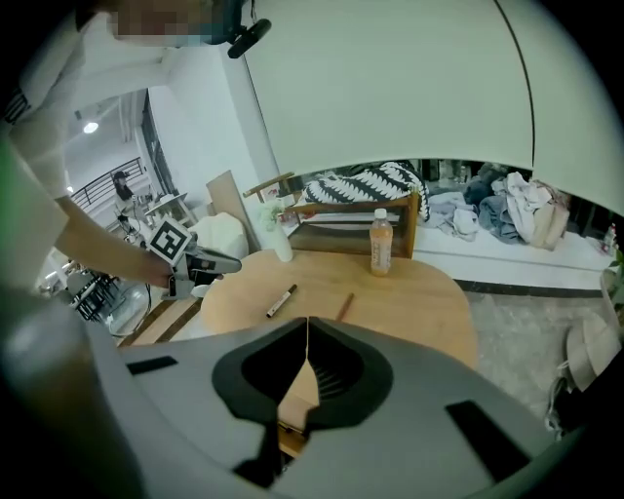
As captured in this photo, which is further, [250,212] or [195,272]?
[250,212]

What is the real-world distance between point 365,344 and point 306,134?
115.7 cm

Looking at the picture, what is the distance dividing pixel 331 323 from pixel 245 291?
0.575 meters

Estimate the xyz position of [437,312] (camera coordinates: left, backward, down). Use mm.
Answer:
(-337, -298, 175)

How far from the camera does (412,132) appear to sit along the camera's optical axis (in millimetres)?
572

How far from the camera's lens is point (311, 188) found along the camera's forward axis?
550 mm

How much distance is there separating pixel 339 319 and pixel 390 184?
16.56 inches

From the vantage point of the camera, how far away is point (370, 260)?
1.788 ft

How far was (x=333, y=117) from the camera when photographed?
0.729 m

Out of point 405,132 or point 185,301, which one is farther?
point 185,301

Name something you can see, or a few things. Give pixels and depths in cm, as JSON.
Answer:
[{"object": "marker", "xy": [282, 300], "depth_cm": 48.7}, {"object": "pencil", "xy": [346, 306], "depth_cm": 40.5}]

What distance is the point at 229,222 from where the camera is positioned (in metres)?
1.415

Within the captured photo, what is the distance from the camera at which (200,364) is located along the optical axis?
0.134ft

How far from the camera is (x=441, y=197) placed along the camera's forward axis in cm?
72.9

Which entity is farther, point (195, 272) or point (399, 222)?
point (399, 222)

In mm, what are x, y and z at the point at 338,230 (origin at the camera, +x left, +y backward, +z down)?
(-179, -893, -96)

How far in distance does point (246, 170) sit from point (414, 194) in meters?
1.173

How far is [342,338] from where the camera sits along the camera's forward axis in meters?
0.072
